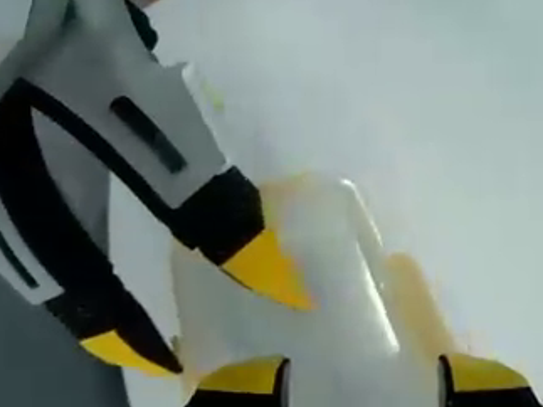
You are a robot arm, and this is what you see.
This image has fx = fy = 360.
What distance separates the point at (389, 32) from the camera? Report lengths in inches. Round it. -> 12 inches.
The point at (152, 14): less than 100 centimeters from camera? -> Yep.
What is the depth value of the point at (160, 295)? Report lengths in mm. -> 273 millimeters.
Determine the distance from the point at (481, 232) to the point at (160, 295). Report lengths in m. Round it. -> 0.24 meters.
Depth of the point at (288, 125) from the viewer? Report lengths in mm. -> 292 millimeters.
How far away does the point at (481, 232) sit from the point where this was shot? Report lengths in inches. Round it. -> 8 inches.
